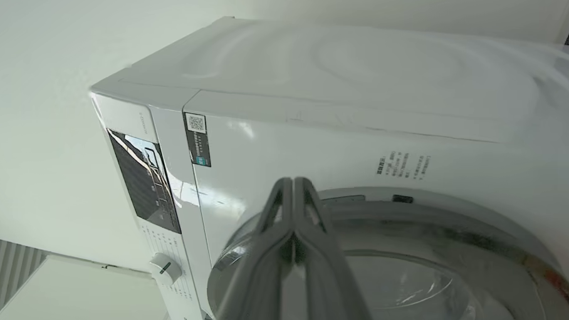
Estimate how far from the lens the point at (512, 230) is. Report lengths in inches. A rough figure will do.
11 inches
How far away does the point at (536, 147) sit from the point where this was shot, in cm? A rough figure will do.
27 centimetres
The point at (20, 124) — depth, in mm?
1291 millimetres
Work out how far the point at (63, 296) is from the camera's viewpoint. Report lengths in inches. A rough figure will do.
67 inches
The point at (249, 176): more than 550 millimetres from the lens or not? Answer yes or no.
No
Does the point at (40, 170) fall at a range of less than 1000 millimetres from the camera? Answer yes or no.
No
